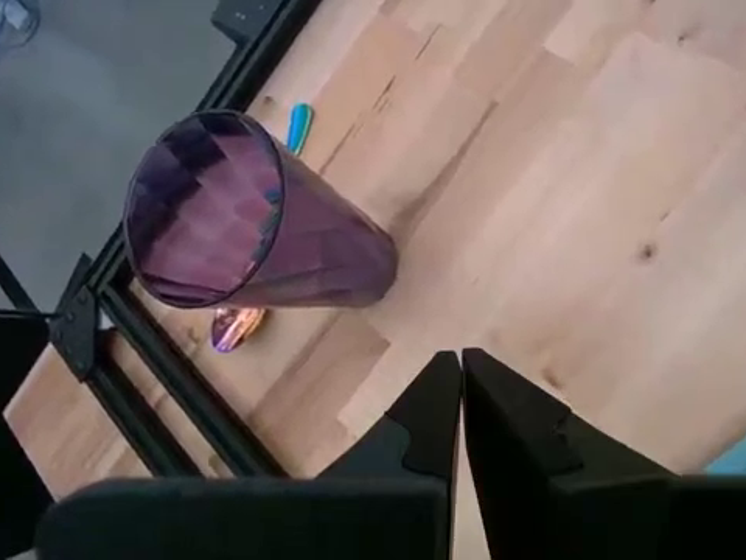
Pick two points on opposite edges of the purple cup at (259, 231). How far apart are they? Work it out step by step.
Actual span ≈ 8.2 cm
Opposite edges: (258, 122), (261, 306)
Apparent span = √((261 − 258)² + (306 − 122)²) = 184 px
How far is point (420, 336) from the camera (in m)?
0.349
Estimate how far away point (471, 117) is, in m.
0.354
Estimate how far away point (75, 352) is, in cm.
43.2
